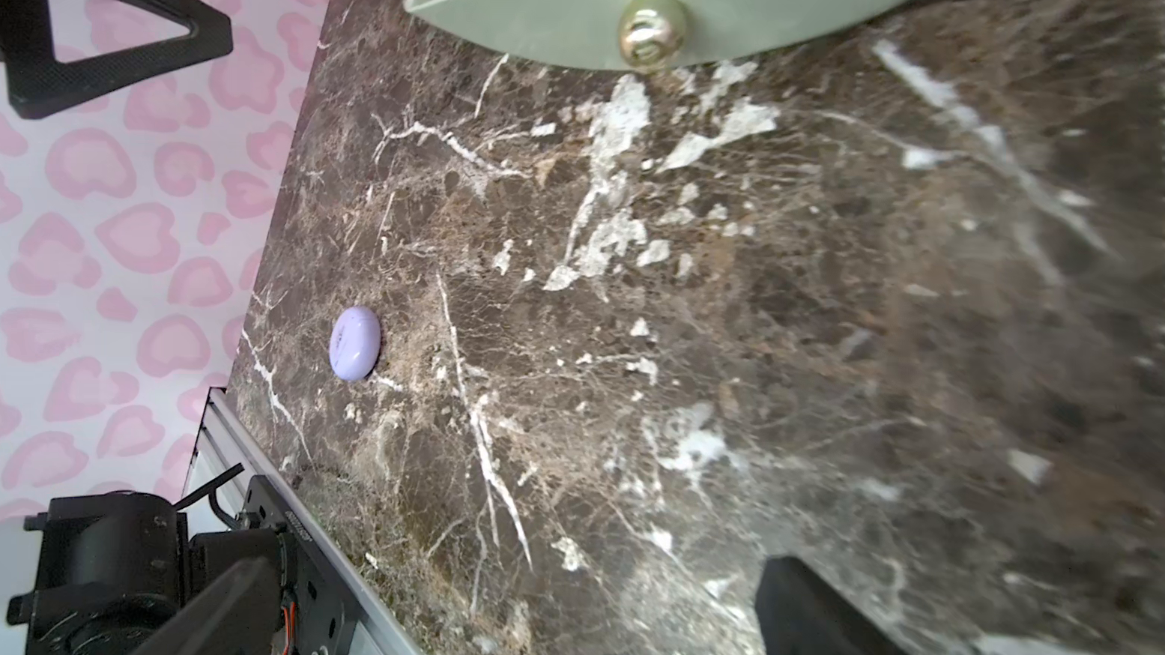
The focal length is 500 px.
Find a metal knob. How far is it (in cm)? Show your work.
Pixel: (652, 19)
Opposite edges: (618, 32), (686, 32)
Span in pixels = 686 − 618 = 68 px
True span ≈ 2.2 cm
Depth = focal length × true span / span in pixels = 500 × 2.2 / 68 = 16.2 cm
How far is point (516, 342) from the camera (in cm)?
26.3
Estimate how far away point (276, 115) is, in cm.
61.9
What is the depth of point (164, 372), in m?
0.587
